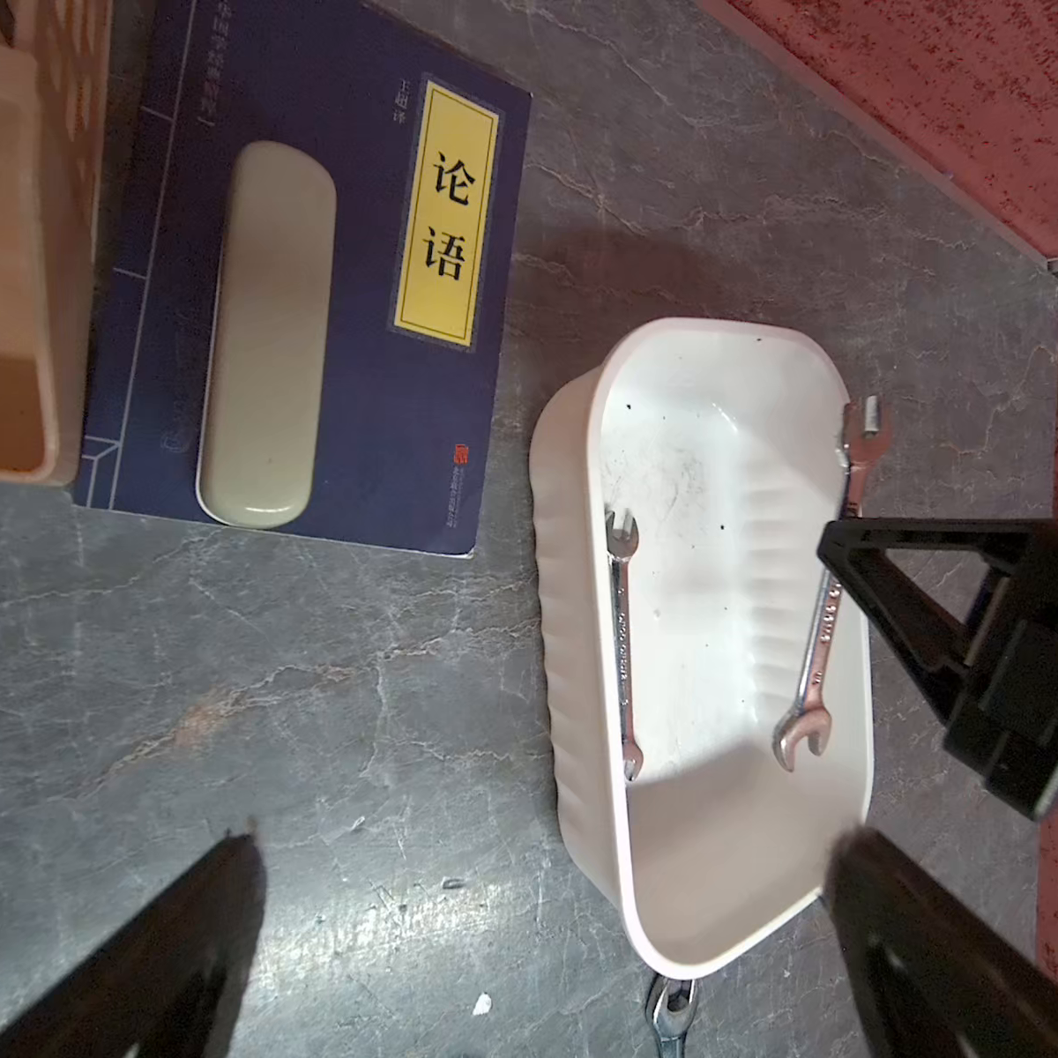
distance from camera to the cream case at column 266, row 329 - 6.6 in.
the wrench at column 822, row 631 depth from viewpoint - 10.6 in.
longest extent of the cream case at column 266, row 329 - 4.2 in.
